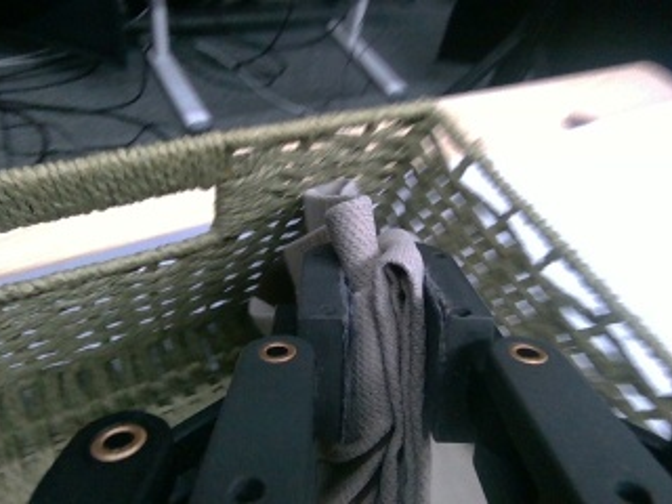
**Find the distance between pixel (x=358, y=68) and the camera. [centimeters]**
171.3 centimeters.

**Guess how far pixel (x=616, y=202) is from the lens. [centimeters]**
38.9 centimeters.

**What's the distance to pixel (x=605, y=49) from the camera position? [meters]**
1.336 meters.

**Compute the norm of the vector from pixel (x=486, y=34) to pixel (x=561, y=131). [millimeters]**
1257 millimeters.

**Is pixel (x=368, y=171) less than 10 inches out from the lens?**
Yes.

